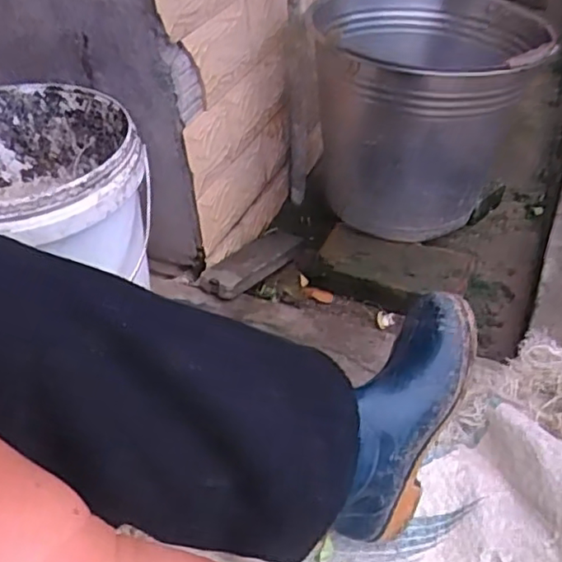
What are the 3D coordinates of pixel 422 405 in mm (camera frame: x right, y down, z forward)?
(120, 105, 531)

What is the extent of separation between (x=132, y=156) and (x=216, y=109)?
6.06 inches

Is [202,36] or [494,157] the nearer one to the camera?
[202,36]

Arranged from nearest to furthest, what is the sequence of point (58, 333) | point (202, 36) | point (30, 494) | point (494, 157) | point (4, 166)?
point (30, 494) → point (58, 333) → point (202, 36) → point (4, 166) → point (494, 157)

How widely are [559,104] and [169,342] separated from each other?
39.48 inches

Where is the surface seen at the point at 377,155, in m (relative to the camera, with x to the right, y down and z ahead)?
(0.124, -0.162, 0.804)

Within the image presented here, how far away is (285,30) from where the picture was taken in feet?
2.821

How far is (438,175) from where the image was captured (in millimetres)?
789

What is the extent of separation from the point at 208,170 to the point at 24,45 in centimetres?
25.1

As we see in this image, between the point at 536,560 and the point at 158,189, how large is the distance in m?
0.558

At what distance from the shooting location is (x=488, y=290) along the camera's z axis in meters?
0.844

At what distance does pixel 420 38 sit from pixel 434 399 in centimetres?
53.2

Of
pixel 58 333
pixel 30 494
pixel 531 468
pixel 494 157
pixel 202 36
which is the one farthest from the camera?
pixel 494 157

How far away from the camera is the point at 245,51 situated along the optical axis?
2.551 feet

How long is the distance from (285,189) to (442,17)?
1.129 feet

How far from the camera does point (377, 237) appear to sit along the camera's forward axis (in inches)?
34.41

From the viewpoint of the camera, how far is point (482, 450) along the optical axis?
2.043 ft

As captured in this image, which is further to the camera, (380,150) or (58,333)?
(380,150)

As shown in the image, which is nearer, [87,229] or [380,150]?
[87,229]

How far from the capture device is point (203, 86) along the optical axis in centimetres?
70.5

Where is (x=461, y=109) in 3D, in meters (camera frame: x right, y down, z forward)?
(0.201, -0.191, 0.693)

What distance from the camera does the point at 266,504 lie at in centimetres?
42.4

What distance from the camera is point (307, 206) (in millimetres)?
1016
